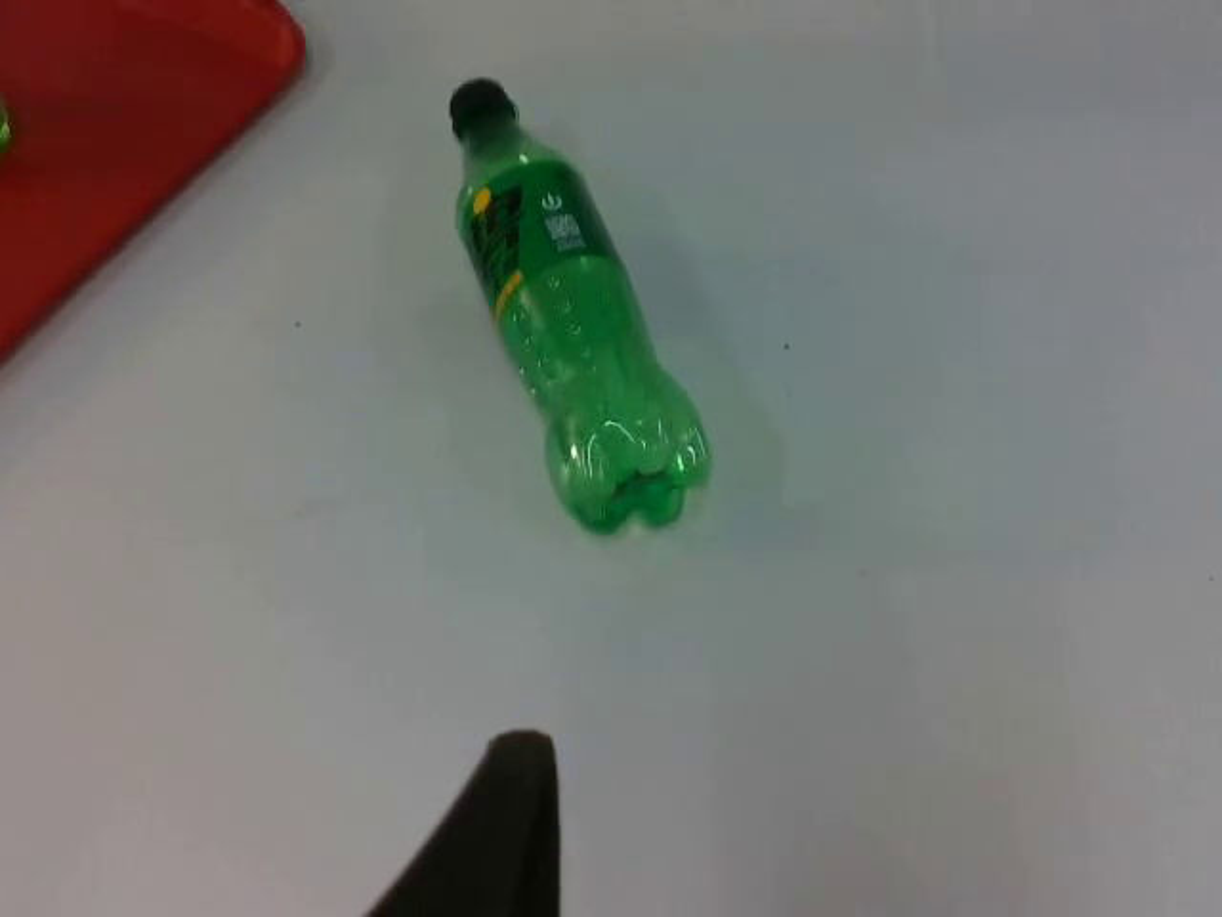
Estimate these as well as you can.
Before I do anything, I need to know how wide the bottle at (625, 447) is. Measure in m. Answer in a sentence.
A gripper closing on the bottle at (625, 447) needs an opening of about 0.056 metres.
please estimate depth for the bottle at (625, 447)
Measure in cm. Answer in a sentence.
Relative to the camera, the bottle at (625, 447) sits at a depth of 42.1 centimetres.
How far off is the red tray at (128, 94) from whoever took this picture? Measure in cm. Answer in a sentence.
The camera sees the red tray at (128, 94) at a depth of 60.0 centimetres.
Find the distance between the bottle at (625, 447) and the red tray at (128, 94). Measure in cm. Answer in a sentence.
From the bottle at (625, 447) to the red tray at (128, 94) it is 36.0 centimetres.
